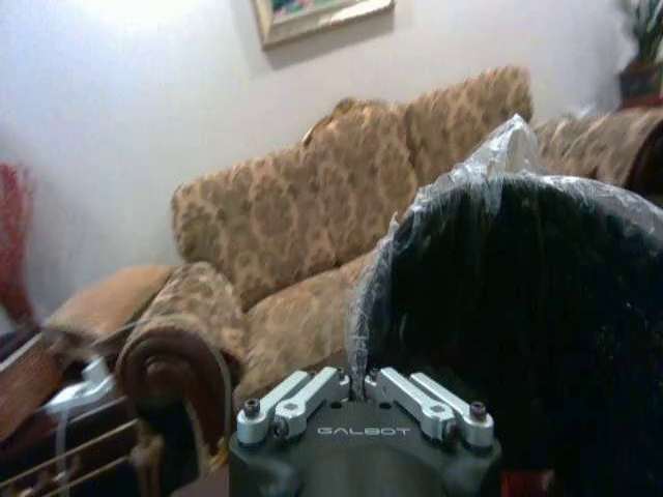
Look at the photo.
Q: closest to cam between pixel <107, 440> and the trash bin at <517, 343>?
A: the trash bin at <517, 343>
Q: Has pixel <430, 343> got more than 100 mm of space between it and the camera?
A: yep
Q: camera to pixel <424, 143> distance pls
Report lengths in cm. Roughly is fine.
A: about 186 cm
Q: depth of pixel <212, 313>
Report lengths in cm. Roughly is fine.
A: about 135 cm
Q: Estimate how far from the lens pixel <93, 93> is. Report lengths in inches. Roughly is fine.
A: about 69 in
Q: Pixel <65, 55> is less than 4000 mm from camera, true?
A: yep
